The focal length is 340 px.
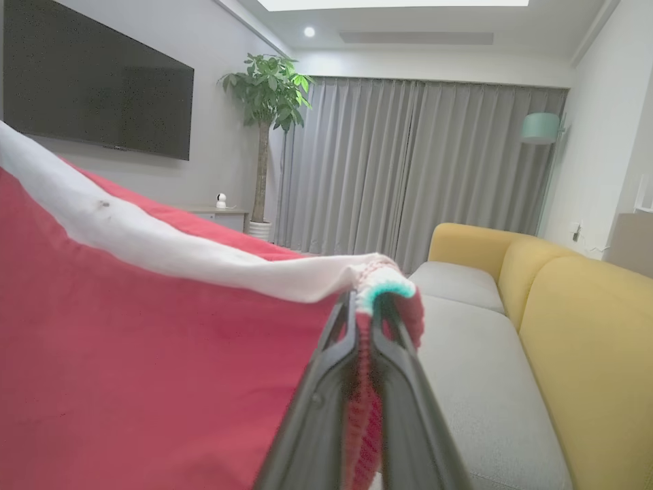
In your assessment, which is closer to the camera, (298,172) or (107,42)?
(107,42)

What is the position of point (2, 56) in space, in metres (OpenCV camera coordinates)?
(-1.641, -0.957, 1.831)

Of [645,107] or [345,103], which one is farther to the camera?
[345,103]

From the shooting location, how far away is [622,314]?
24.30 inches

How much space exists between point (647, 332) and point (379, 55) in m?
3.900

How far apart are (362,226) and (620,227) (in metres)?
2.782

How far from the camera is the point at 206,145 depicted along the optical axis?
10.554 ft

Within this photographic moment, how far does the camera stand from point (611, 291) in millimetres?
740

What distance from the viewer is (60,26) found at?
1.981 m

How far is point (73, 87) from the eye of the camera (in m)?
2.101

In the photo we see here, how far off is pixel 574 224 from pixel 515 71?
200.6 centimetres

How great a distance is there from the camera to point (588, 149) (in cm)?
207.2

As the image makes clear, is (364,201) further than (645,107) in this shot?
Yes

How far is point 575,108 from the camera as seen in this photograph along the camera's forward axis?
268.3 cm

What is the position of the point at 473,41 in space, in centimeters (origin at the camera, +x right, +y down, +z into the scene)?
(142.3, -196.8, 322.1)

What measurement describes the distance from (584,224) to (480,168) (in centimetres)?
175.7

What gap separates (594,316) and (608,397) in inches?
9.18

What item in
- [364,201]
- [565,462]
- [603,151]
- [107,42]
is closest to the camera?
[565,462]

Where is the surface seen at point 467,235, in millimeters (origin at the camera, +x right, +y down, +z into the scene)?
(1169, -79, 2685)

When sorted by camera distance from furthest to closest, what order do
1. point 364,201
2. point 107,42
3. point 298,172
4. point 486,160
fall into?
1. point 298,172
2. point 364,201
3. point 486,160
4. point 107,42

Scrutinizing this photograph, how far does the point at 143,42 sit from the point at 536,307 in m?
2.978

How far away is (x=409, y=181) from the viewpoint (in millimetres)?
3758

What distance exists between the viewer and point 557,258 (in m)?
1.337
